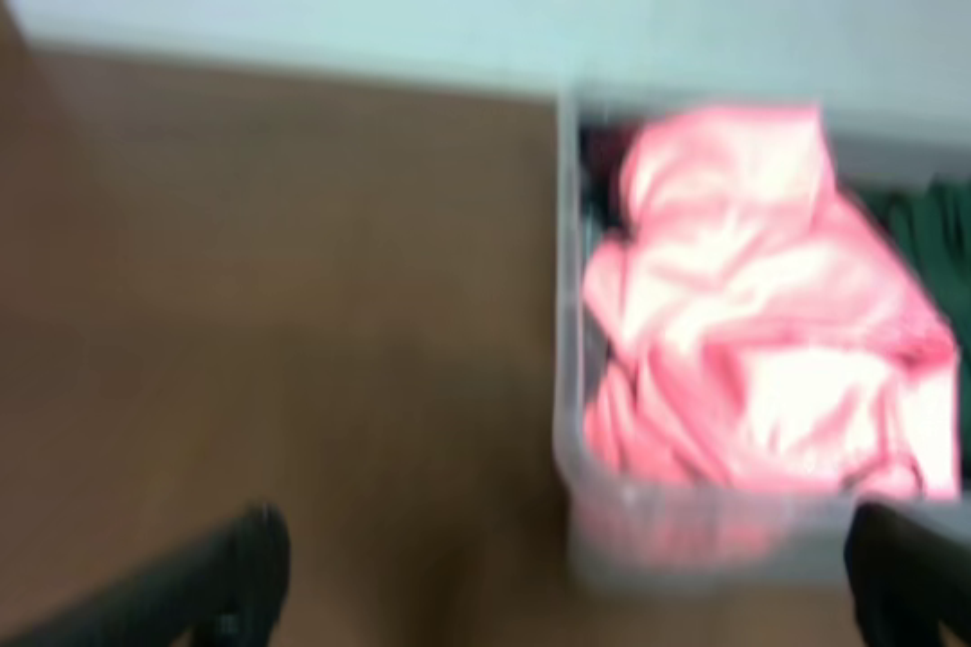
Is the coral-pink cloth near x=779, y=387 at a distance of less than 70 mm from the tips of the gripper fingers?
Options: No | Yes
No
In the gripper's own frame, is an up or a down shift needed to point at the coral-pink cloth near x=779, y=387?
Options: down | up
down
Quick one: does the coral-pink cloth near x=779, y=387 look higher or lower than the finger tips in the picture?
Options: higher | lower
higher
